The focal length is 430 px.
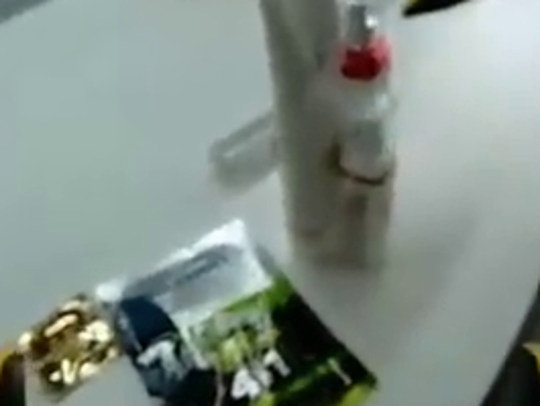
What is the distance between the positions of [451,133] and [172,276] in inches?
10.84

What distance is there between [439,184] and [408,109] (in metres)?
0.11

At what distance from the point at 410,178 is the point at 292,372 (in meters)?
0.19

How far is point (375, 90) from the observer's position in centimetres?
23.5

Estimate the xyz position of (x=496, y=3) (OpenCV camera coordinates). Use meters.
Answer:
(0.403, -0.342, 0.628)

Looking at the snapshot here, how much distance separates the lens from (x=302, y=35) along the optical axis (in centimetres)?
18.1

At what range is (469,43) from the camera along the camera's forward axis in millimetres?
506

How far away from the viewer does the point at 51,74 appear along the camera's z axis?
1.855ft

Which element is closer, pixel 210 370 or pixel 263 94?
pixel 210 370

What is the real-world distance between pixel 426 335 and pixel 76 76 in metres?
0.54

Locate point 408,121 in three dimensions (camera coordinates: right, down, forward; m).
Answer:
(0.133, -0.076, 0.393)

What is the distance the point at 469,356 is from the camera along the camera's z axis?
0.23 m

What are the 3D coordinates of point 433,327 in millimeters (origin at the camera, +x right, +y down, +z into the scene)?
(100, 77, 245)

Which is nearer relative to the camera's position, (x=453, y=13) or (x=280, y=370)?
(x=280, y=370)

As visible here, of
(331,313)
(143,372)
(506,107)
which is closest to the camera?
(143,372)

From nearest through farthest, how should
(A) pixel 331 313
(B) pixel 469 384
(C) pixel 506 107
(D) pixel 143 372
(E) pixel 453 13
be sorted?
(B) pixel 469 384 < (D) pixel 143 372 < (A) pixel 331 313 < (C) pixel 506 107 < (E) pixel 453 13

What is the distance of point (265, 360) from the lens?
0.24 meters

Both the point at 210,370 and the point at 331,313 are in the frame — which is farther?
the point at 331,313

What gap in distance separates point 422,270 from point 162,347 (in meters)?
0.17

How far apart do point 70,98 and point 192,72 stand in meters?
0.16

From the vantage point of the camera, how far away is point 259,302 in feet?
0.88

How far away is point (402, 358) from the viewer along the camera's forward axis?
23.5 centimetres

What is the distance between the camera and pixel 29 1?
1.15 meters
